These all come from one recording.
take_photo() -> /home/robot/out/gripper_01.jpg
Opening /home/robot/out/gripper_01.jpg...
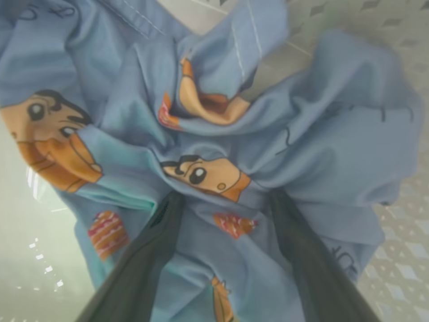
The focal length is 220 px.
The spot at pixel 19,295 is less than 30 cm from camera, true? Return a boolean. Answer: True
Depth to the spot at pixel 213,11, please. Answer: By my estimate, the spot at pixel 213,11 is 11.2 cm from the camera.
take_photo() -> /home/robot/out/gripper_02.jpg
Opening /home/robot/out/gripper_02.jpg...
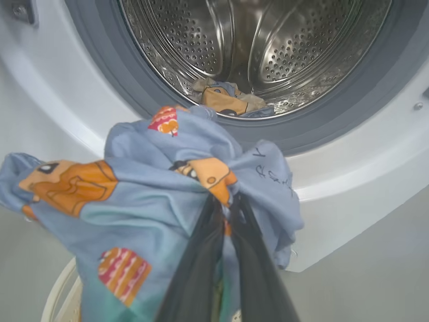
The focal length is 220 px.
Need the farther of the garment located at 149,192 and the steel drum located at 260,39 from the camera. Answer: Looking at the garment located at 149,192 and the steel drum located at 260,39, the one further back is the steel drum.
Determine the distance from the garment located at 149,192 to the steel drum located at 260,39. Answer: As the crow flies, the garment located at 149,192 to the steel drum located at 260,39 is 49.9 cm.
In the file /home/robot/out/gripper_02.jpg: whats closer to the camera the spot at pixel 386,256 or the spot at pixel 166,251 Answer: Between the spot at pixel 386,256 and the spot at pixel 166,251, the one that comes first in depth is the spot at pixel 166,251.
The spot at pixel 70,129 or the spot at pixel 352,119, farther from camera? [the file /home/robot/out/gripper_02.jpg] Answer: Comparing the spot at pixel 352,119 and the spot at pixel 70,129, the more distant object is the spot at pixel 70,129.
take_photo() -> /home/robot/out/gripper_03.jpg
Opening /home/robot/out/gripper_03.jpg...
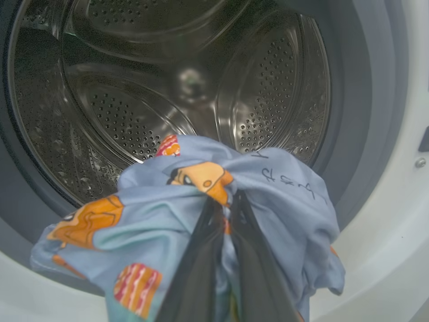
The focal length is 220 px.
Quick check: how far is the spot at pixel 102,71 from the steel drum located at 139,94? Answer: The Euclidean distance from the spot at pixel 102,71 to the steel drum located at 139,94 measures 7.3 cm.
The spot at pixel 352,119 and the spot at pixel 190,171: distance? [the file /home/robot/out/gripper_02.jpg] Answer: The 3D distance between the spot at pixel 352,119 and the spot at pixel 190,171 comes to 22.3 cm.
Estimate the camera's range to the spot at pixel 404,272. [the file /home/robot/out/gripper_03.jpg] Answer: From the lens, the spot at pixel 404,272 is about 20.9 cm away.
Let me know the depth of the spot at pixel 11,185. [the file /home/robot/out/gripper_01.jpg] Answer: From where the picture was taken, the spot at pixel 11,185 is about 16.0 cm away.
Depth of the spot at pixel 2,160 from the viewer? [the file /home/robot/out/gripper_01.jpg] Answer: The z-distance from the camera to the spot at pixel 2,160 is 15.7 cm.
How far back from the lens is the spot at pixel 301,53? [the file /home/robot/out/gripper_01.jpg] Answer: The range from the camera to the spot at pixel 301,53 is 10.6 cm.
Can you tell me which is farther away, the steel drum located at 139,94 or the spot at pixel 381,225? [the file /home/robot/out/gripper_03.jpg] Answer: When the steel drum located at 139,94 and the spot at pixel 381,225 are compared by camera distance, the farther is the steel drum located at 139,94.
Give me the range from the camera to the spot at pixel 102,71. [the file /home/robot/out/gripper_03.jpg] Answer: The distance from the camera to the spot at pixel 102,71 is 39.2 cm.
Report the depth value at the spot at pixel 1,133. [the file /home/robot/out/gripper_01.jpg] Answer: The spot at pixel 1,133 sits 15.3 cm from the camera.
